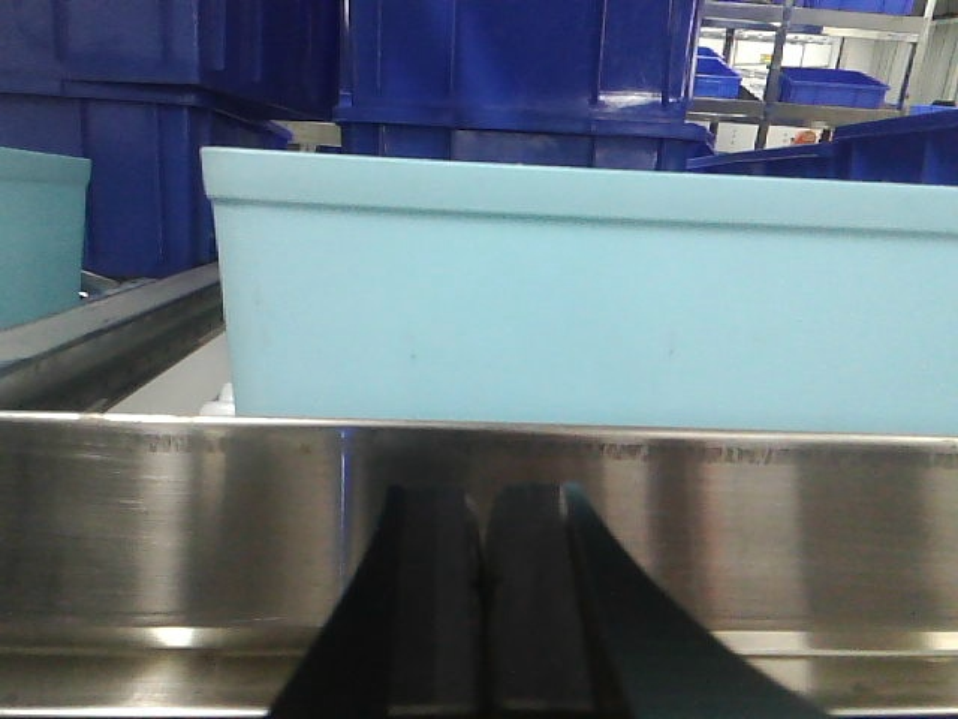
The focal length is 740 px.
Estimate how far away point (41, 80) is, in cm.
61.9
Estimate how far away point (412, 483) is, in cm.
26.1
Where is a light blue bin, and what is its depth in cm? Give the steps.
Location: (584, 307)
Edge pixels: (576, 424), (583, 169)
Span in the image = √((583 − 576)² + (424 − 169)²) = 255 px
True span ≈ 9.0 cm
Distance from the camera = focal length × true span ÷ span in the image = 740 × 9.0 ÷ 255 = 26.1 cm
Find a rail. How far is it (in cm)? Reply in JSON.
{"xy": [181, 525], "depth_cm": 24.1}
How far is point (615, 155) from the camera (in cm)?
69.3
